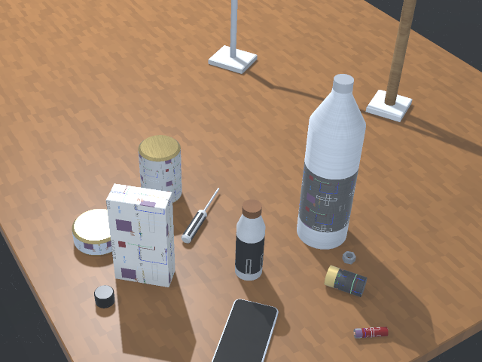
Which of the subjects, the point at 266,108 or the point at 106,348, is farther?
the point at 266,108

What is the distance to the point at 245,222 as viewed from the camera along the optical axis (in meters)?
1.083

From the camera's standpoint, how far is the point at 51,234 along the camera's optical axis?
121.8 centimetres

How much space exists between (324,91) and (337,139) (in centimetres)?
55.1

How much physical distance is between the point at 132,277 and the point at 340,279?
33.1cm

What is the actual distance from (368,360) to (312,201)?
26.6 cm

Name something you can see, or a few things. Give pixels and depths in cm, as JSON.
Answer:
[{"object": "bottle", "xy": [330, 167], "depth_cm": 109.9}]

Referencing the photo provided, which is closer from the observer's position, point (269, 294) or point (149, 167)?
point (269, 294)

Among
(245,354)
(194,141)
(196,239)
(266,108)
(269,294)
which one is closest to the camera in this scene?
(245,354)

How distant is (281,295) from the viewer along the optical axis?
113.0cm

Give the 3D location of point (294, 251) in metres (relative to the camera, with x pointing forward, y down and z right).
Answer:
(1.206, 0.120, 0.092)

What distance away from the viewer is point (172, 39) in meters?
1.755

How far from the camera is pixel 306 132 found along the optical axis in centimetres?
147.3

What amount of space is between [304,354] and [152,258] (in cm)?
27.3

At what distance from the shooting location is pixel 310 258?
47.05 inches

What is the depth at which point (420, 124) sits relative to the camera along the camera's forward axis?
59.34 inches

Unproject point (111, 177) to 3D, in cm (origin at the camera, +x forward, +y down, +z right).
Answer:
(134.0, -0.6, -24.4)

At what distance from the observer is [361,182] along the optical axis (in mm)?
1352
